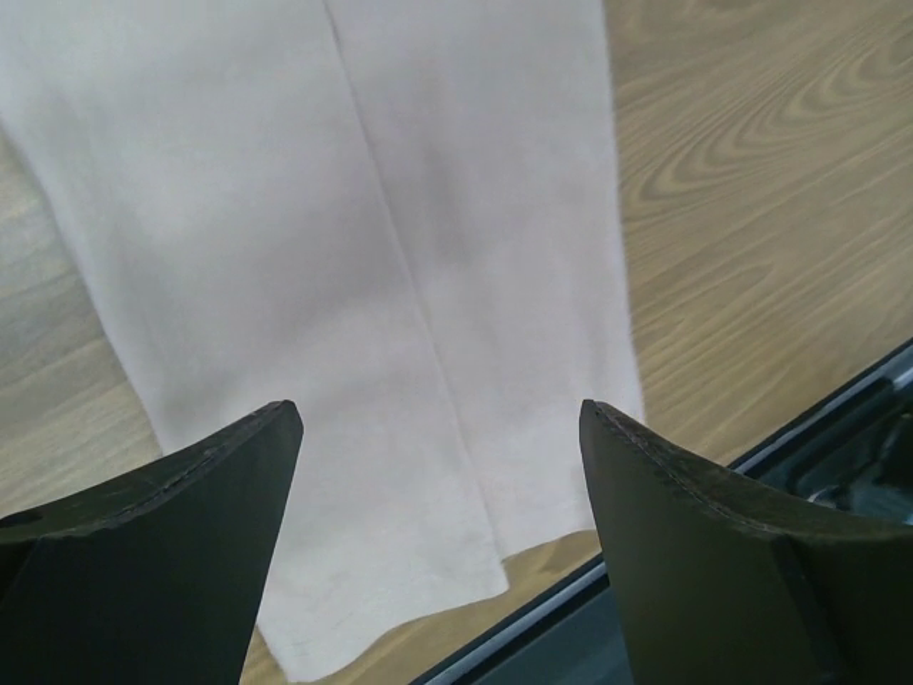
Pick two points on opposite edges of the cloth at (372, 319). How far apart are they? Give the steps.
Actual span ~ 22.2 cm
Opposite edges: (114, 345), (625, 295)
Span in pixels = sqrt((625 - 114)**2 + (345 - 295)**2) = 513 px
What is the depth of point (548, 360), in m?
0.27
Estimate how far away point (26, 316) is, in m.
0.19
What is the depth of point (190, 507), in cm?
9.2
